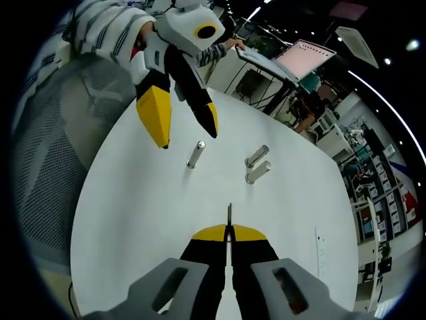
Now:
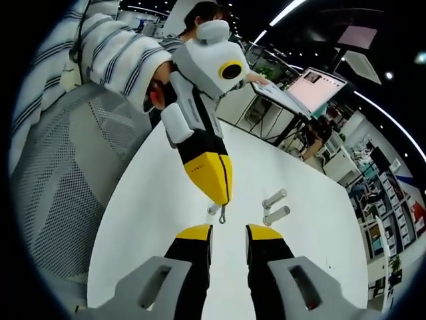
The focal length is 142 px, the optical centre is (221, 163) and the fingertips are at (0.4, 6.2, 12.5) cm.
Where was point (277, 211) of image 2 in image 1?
[259, 166]
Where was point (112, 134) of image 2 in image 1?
[103, 109]
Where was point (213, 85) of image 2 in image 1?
[190, 44]
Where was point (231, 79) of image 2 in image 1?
[207, 38]
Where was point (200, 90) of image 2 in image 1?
[179, 49]
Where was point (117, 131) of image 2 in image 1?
[107, 105]
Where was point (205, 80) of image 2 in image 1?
[181, 40]
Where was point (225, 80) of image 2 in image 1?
[201, 39]
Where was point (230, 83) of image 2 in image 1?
[206, 42]
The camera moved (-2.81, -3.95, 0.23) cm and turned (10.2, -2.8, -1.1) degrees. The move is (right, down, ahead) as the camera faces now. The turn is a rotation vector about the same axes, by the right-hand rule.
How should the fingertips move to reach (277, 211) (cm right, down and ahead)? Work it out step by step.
Match in image 1: (259, 166)
Lens distortion: too large to triangulate
Depth by eye: about 26.6 cm
Right of the camera: about 11.6 cm
Down from the camera: about 9.9 cm
From the fingertips = (right, down, depth) - fingertips = (11.6, 9.9, 26.6) - (0.4, 6.2, 12.5) = (11.2, 3.7, 14.1) cm
If I closed now, would that point be between the fingertips? no
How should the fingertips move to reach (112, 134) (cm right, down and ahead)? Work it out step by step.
Match in image 1: (103, 109)
Lens distortion: too large to triangulate
Depth by eye: about 21.4 cm
Right of the camera: about -21.8 cm
Down from the camera: about -5.7 cm
From the fingertips = (right, down, depth) - fingertips = (-21.8, -5.7, 21.4) - (0.4, 6.2, 12.5) = (-22.2, -11.9, 8.9) cm
If I closed now, would that point be between the fingertips? no
